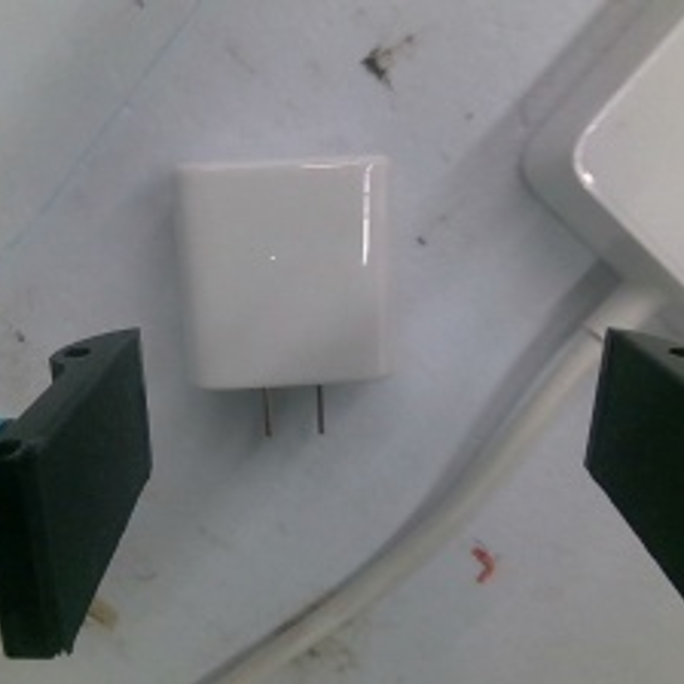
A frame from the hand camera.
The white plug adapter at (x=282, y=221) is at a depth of 13.7 cm.
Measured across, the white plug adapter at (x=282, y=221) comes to 4.2 cm.
